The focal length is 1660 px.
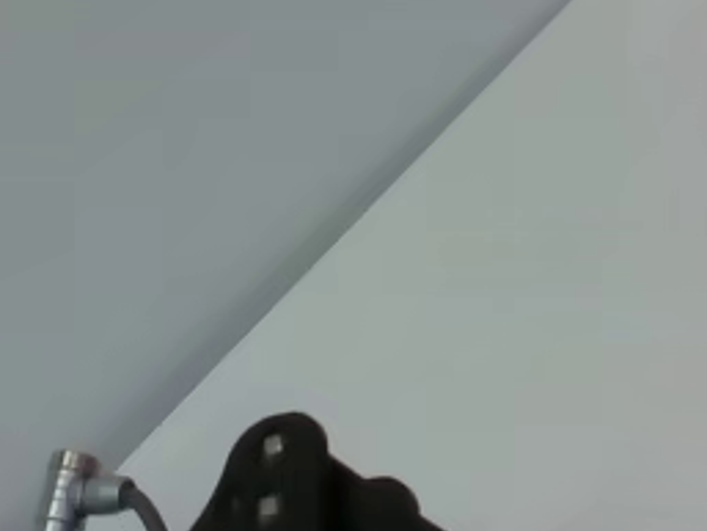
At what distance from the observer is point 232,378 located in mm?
748

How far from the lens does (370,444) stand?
65.3 cm

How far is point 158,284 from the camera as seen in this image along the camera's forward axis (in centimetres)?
76.5

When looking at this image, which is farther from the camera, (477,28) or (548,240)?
(477,28)

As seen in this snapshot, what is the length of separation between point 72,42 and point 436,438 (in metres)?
0.24

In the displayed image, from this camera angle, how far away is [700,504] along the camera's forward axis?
53.1 centimetres

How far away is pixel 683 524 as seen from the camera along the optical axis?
0.53m

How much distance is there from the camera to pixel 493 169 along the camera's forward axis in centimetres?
74.6

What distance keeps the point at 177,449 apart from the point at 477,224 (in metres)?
0.17

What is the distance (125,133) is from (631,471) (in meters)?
0.29

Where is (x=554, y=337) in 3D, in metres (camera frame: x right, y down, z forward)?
(0.075, 0.027, 0.633)

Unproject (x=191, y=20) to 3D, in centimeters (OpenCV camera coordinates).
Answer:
(-7.3, -11.0, 73.7)

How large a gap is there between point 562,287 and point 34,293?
0.784 ft

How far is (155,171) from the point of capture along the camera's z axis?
2.459 feet

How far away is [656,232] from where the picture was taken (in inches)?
25.20

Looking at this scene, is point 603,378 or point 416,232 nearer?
point 603,378

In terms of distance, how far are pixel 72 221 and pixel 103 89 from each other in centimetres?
6.1

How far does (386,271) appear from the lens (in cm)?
73.3

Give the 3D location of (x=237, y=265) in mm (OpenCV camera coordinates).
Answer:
(-54, 0, 783)

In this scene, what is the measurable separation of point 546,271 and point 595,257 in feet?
0.07

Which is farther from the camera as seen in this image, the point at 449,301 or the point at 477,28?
the point at 477,28
